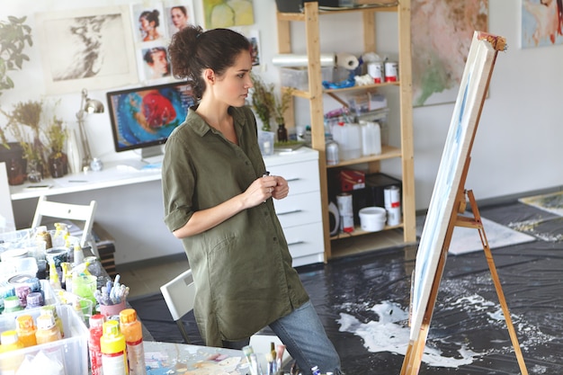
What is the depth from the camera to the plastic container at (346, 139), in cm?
494.5
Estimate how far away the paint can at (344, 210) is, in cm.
499.2
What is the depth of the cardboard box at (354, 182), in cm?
507.8
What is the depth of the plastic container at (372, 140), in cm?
499.2
